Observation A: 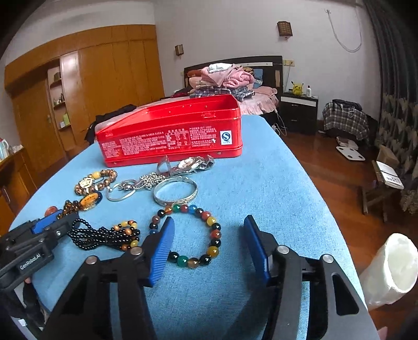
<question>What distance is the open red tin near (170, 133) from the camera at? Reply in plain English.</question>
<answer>That's 21.2cm.</answer>
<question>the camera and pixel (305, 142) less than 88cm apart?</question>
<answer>nope</answer>
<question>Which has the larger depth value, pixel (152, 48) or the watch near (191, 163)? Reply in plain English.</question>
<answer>Pixel (152, 48), I'd say.</answer>
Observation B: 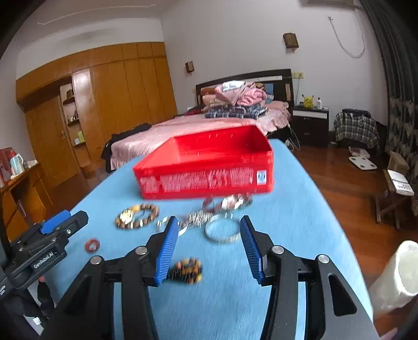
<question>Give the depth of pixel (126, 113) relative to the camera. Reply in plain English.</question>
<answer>283.9cm.</answer>
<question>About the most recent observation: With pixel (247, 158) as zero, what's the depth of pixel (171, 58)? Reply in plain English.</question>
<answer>The gap is 279.1cm.</answer>
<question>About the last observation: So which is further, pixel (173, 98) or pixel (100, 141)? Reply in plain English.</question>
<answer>I think pixel (173, 98).</answer>
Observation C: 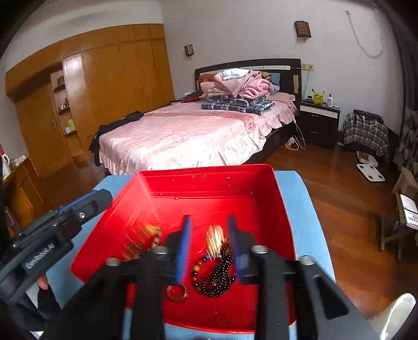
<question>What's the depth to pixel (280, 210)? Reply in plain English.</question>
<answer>I'd estimate 17.6cm.</answer>
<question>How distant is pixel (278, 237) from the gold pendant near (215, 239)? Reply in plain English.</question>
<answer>I'd say 8.8cm.</answer>
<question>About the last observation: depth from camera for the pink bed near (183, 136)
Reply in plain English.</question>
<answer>Somewhere near 81.3cm.</answer>
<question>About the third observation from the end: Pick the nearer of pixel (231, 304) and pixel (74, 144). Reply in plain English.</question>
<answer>Looks like pixel (231, 304).</answer>
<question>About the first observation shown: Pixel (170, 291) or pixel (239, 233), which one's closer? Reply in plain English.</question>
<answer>Closer: pixel (170, 291)</answer>
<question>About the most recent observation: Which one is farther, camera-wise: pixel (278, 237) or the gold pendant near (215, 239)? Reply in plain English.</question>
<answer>Probably the gold pendant near (215, 239).</answer>
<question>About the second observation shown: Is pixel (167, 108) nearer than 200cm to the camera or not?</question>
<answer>nope</answer>
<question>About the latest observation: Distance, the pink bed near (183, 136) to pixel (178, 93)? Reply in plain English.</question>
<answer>Looks like 304.4cm.</answer>
